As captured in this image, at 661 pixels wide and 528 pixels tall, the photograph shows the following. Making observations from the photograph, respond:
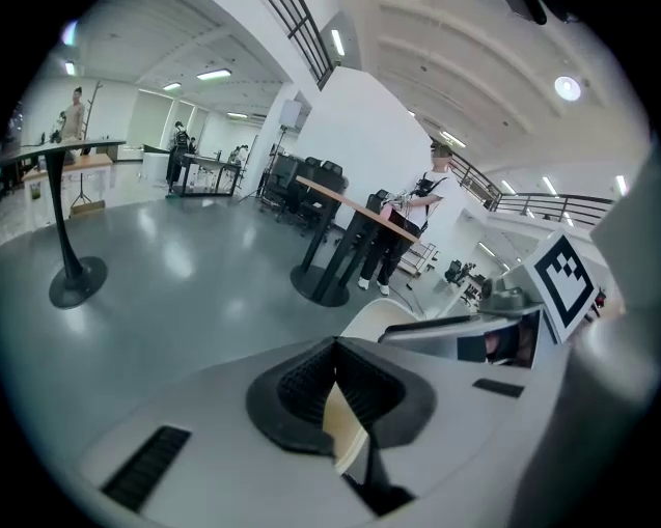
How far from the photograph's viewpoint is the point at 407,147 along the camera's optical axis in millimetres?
2497

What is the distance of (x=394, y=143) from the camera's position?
99.27 inches

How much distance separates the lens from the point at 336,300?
4.217 ft

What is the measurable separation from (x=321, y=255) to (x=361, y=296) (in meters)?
0.748

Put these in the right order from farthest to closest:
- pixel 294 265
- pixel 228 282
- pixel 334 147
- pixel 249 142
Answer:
pixel 249 142
pixel 334 147
pixel 294 265
pixel 228 282

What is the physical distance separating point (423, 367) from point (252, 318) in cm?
92.0

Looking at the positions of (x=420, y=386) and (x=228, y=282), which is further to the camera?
(x=228, y=282)

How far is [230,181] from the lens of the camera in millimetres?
2600

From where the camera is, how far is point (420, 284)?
2.929 meters

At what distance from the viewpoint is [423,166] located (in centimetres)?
255.7

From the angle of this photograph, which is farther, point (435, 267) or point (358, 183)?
point (435, 267)

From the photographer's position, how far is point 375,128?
8.166 feet

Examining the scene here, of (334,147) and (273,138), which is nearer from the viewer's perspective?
(273,138)

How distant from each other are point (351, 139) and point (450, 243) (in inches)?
197.31

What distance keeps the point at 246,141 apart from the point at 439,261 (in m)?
9.263

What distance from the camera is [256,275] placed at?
1.127 m

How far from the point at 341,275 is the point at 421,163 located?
111.73 inches

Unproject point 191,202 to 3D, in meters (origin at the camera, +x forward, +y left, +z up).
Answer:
(1.581, 1.821, 0.799)

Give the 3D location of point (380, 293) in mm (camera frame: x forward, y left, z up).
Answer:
(1783, -587, -344)

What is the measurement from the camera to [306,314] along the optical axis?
1019mm

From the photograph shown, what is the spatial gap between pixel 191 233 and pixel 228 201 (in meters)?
1.298

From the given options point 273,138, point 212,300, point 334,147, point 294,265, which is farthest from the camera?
point 334,147

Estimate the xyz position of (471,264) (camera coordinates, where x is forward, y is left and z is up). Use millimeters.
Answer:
(4978, -5601, -8)
